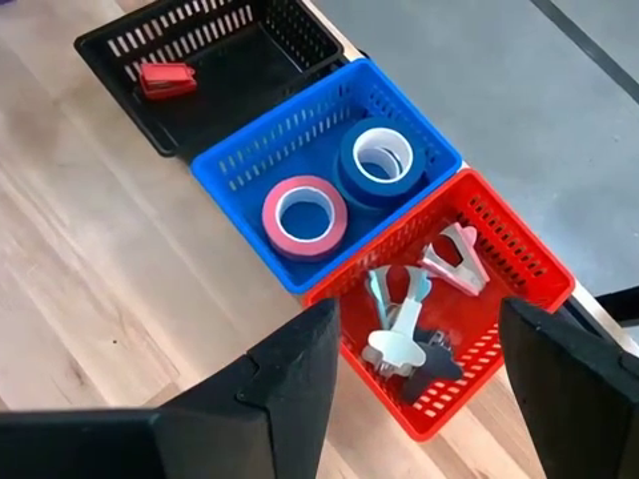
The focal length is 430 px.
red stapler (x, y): (164, 80)
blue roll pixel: (377, 159)
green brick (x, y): Can't see any green brick.
